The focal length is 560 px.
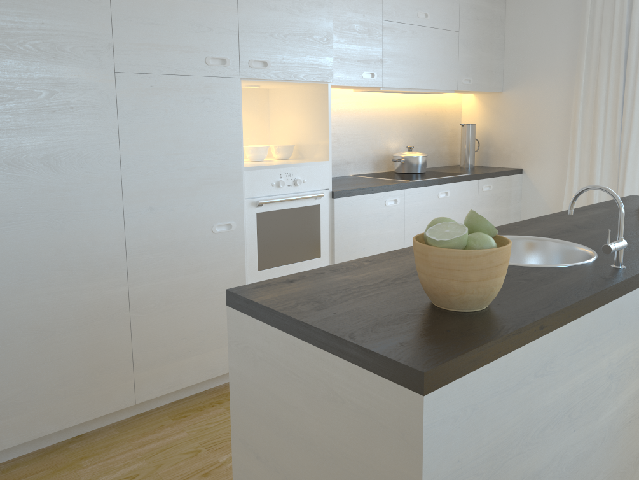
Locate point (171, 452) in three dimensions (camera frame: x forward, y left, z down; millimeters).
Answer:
(2378, 609, 872)

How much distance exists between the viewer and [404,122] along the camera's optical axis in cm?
431

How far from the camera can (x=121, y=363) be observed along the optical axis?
8.18 feet

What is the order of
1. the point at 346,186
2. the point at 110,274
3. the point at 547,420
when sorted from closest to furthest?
the point at 547,420 → the point at 110,274 → the point at 346,186

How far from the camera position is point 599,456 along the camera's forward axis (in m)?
1.43

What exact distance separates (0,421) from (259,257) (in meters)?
1.30

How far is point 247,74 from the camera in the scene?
8.76 feet

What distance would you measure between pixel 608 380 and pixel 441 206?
2467 millimetres

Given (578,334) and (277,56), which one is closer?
(578,334)

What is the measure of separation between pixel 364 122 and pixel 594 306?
2.93 m

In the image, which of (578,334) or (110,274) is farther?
(110,274)

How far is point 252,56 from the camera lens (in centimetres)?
267

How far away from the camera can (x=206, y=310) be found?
2.73m

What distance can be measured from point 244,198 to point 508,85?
2664 mm

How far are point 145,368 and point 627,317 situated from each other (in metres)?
1.97

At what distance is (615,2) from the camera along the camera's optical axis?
3630mm

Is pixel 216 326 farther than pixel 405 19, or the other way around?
pixel 405 19

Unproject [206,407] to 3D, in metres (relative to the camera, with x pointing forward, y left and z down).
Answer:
(2.74, 0.54, 0.79)

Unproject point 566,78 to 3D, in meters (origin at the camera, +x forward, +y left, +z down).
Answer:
(4.04, -1.80, -1.18)

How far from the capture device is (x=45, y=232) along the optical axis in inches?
86.5

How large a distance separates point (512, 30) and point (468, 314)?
3.80 m

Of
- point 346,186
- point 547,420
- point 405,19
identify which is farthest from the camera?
point 405,19

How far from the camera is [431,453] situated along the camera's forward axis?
952 millimetres
